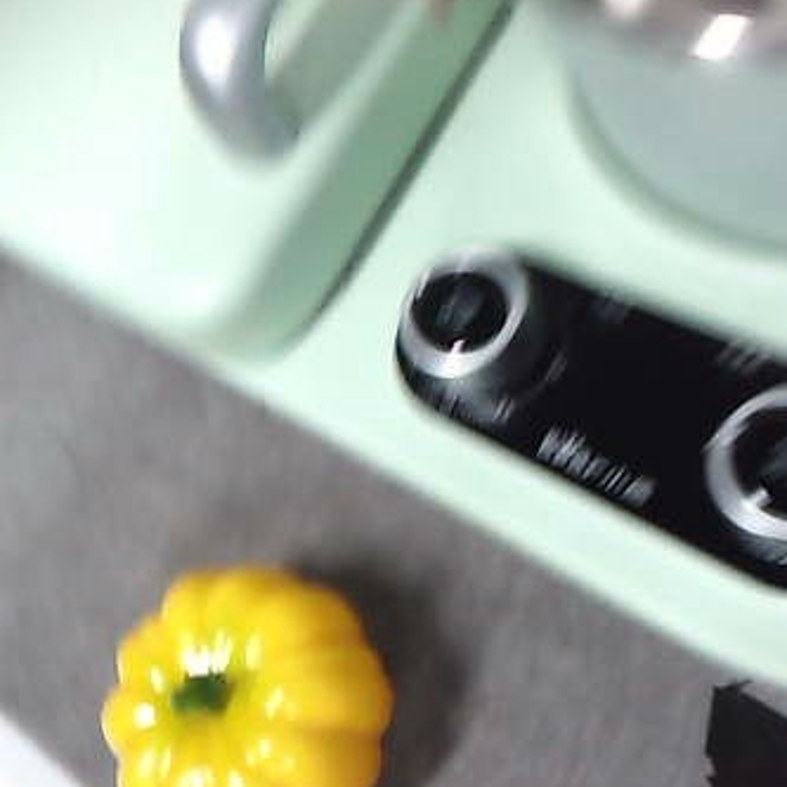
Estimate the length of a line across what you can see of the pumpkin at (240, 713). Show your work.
Physical size ≈ 8.2 cm
Edge pixels: (102, 713), (391, 713)
Apparent size = 391 − 102 = 289 px
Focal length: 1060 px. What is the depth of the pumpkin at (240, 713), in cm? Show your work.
Depth = focal length × physical size ÷ apparent size = 1060 × 8.2 ÷ 289 = 30.1 cm
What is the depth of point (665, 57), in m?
0.201
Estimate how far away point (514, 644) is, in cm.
31.0
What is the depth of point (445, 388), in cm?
27.2
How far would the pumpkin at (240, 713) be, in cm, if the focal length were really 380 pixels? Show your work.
Depth = focal length × physical size ÷ apparent size = 380 × 8.2 ÷ 289 = 10.8 cm
